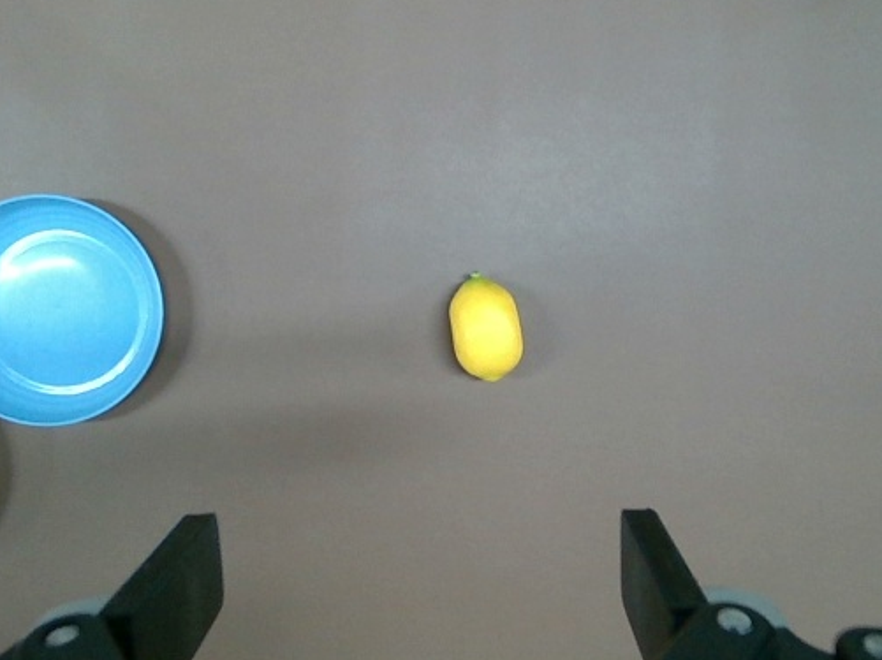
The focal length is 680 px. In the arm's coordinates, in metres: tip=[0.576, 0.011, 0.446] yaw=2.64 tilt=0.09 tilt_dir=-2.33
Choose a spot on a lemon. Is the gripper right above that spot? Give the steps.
Lemon: at (485, 312)
Going straight down, the gripper lands at: (439, 325)
Error right in the picture ≈ 0.038 m
Error up in the picture ≈ 0.015 m
Picture right, in the arm's axes = (cos(yaw), sin(yaw)) = (cos(2.64), sin(2.64)) = (-0.877, 0.481)
Picture up, in the arm's axes = (-sin(yaw), cos(yaw)) = (-0.481, -0.877)
Move = error right × picture right + error up × picture up = 0.038 × (-0.877, 0.481) + 0.015 × (-0.481, -0.877) = (-0.041, 0.005) m
Target = tip + move = (0.576, 0.011) + (-0.041, 0.005) = (0.535, 0.016) m
Distance to move = √((-0.041)² + 0.005²) = 0.041 m
Lined up (within 0.02 m)? 0.041 ≥ 0.02, so no
